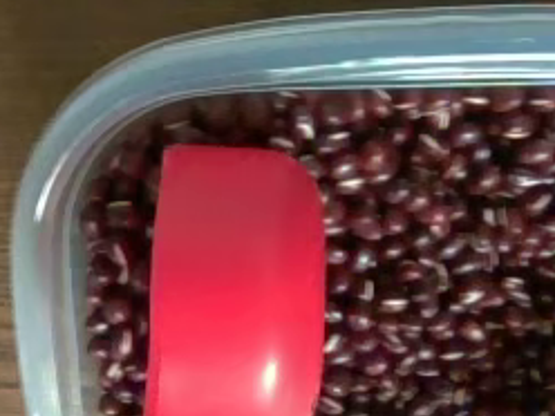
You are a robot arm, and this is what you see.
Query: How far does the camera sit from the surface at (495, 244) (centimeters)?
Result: 17.8
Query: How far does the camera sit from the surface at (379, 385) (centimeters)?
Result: 18.4
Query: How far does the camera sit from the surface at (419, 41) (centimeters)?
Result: 13.3
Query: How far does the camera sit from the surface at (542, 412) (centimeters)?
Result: 19.2
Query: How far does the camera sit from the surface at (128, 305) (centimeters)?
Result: 15.6
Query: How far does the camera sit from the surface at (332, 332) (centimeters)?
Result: 17.2
